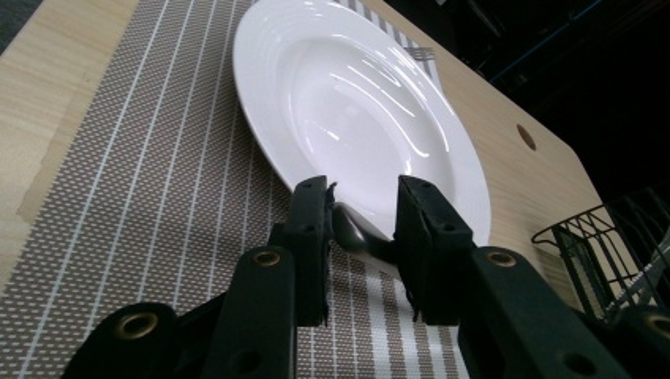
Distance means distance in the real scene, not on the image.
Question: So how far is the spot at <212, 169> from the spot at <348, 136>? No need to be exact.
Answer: 104 millimeters.

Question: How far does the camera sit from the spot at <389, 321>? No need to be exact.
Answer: 194 millimeters.

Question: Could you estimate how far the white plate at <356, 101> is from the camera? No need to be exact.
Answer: 266 millimeters.

